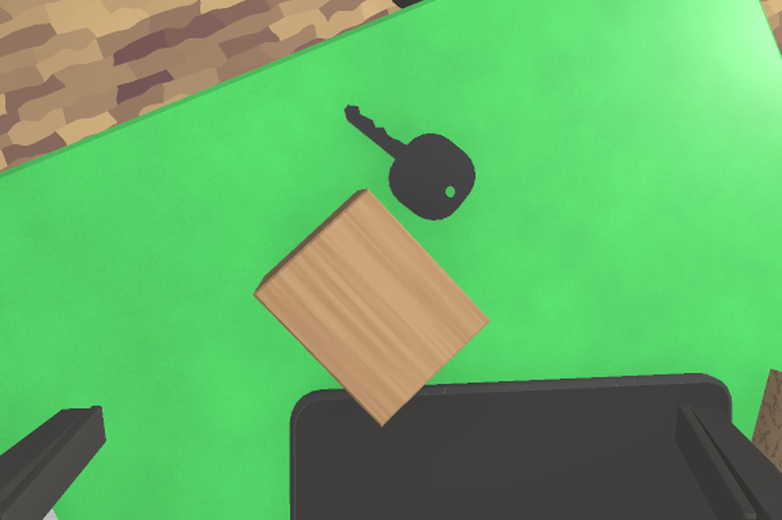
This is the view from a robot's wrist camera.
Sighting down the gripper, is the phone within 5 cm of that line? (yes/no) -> No
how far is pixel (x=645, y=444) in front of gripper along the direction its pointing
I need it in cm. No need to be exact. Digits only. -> 13
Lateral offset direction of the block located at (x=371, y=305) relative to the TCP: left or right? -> left
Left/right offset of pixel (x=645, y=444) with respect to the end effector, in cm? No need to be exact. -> right 8
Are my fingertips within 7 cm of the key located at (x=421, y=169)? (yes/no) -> No
